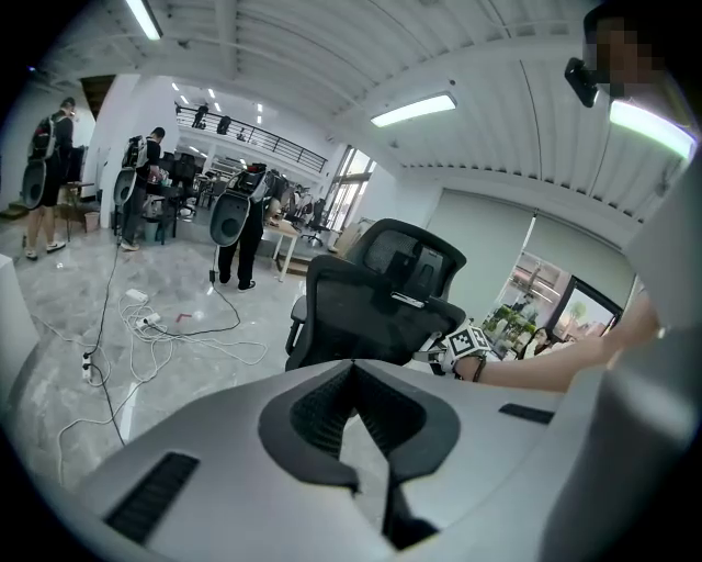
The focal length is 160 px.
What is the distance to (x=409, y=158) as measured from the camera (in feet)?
9.38

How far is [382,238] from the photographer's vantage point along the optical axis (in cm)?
43.1

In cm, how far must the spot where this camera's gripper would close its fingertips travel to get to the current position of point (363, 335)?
48.7

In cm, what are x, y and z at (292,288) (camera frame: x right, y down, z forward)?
(-87.1, 12.0, 238.2)

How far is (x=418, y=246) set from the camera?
15.37 inches

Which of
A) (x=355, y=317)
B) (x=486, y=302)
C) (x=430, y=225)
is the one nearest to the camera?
(x=355, y=317)

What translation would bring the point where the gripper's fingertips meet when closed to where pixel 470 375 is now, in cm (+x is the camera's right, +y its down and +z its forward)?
(26.4, 16.6, 19.0)

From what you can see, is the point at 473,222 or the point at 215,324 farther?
the point at 473,222

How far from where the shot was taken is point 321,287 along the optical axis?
464 millimetres

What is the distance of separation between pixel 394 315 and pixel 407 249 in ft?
0.66

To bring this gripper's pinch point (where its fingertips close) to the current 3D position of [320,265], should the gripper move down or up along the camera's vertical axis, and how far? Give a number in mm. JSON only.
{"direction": "up", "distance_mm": 93}

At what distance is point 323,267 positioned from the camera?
431 millimetres

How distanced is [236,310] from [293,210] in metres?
4.20

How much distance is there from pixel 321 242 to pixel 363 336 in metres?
4.32

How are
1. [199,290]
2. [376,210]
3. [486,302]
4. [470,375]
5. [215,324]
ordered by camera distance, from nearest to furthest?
[470,375]
[215,324]
[199,290]
[486,302]
[376,210]

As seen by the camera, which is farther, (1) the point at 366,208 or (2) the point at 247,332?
(1) the point at 366,208

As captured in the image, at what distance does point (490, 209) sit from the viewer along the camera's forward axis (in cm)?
213.4

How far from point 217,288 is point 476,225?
382.8 cm

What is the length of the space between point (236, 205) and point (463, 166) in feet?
11.06

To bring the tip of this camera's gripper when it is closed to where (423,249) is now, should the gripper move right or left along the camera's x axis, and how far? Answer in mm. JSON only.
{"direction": "right", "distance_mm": 161}

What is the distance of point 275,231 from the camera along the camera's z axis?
1970 mm

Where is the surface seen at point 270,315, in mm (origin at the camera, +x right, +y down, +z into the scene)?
(-854, 377, 1636)

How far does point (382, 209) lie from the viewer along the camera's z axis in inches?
151.66

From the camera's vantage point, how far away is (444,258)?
41.7cm

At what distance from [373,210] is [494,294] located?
3.29 m

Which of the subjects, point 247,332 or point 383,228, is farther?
point 247,332

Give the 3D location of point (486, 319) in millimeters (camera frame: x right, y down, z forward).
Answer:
(2084, 615, 2098)
